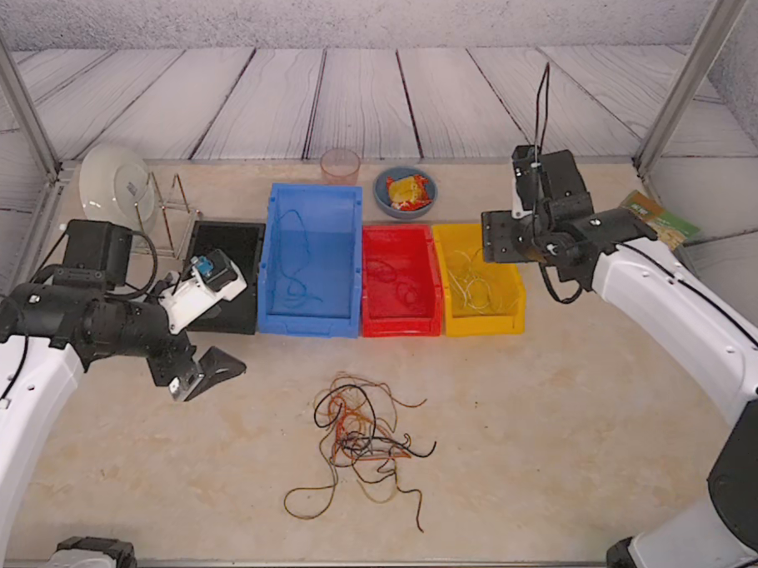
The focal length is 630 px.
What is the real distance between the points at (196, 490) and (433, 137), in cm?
75.5
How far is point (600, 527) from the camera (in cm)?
81.2
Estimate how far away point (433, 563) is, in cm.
78.8
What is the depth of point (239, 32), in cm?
106.2
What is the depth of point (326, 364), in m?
0.956
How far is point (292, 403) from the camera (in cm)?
92.9
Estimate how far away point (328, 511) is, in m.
0.820
